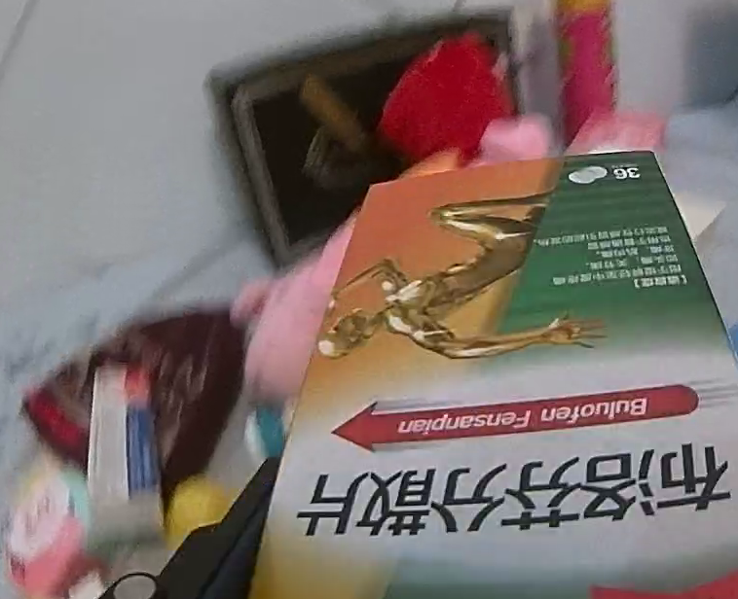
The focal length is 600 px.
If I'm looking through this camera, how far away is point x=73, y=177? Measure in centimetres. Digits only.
61.5
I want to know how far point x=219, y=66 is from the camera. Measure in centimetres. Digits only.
59.7
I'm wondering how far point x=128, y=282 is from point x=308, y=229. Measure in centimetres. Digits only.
23.2
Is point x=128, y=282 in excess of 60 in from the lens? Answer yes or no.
No
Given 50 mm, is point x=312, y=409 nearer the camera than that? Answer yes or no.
No
